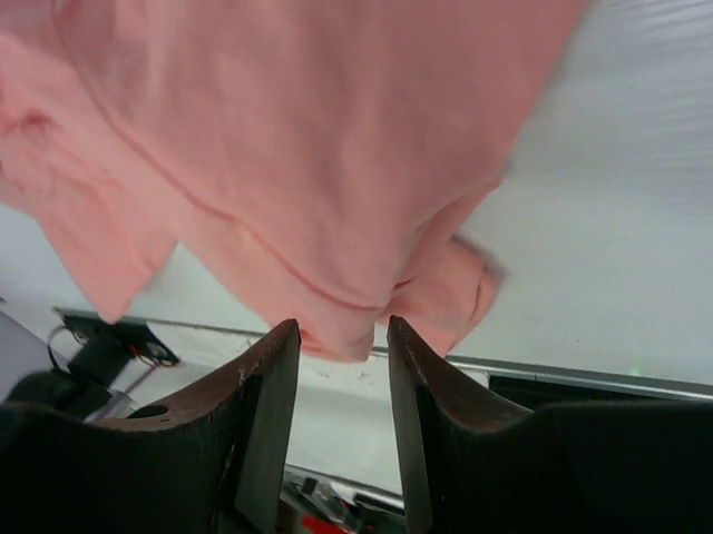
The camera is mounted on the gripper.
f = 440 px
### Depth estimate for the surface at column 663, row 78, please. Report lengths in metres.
0.153m.

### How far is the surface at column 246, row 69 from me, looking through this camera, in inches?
6.4in.

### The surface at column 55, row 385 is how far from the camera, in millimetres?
509mm.

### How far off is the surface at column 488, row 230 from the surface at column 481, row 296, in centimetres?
5.2cm.

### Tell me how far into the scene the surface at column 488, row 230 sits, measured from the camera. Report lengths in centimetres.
23.3cm.

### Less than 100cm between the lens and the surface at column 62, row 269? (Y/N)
Y.

